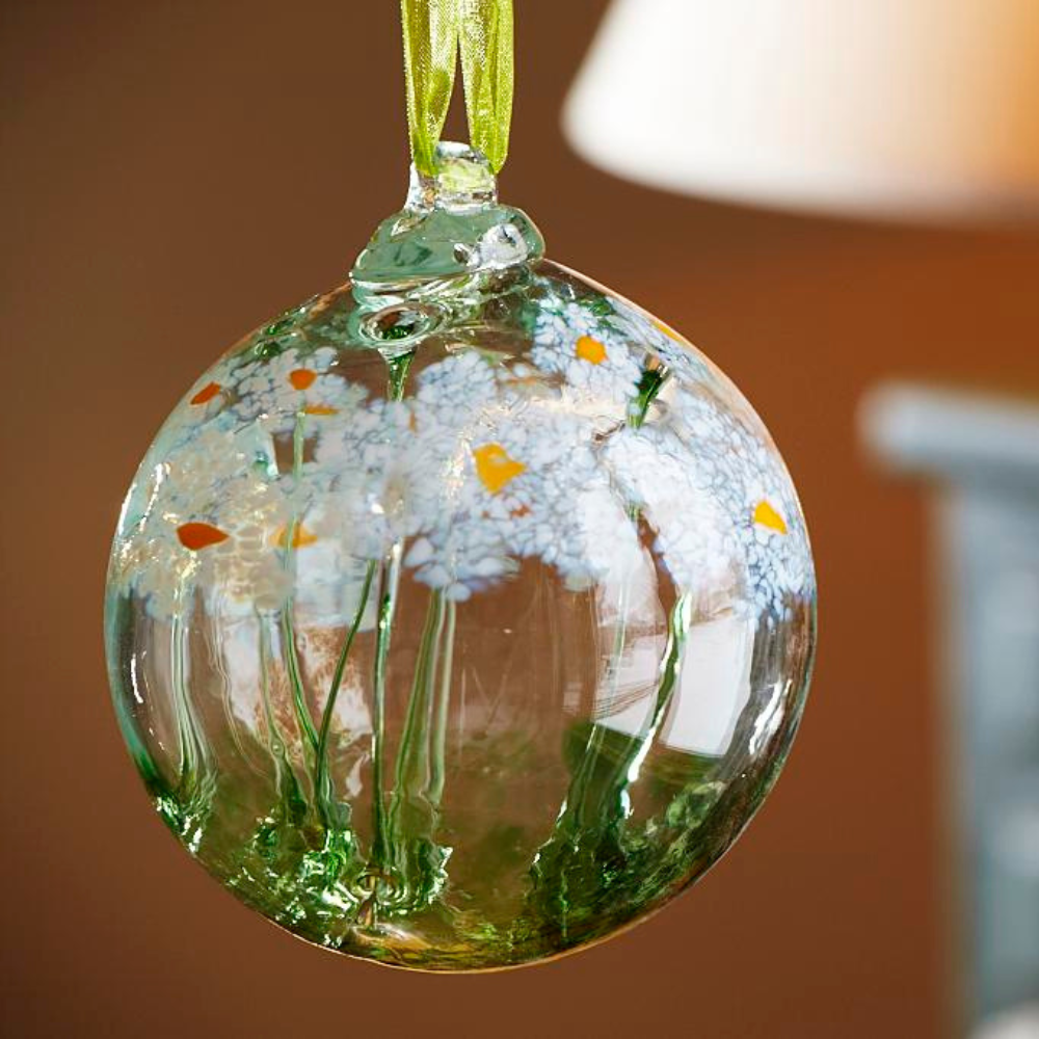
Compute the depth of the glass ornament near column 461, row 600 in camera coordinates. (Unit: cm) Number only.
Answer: 38.2
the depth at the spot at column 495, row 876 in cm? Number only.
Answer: 39.4
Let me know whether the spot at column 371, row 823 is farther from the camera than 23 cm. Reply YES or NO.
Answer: YES
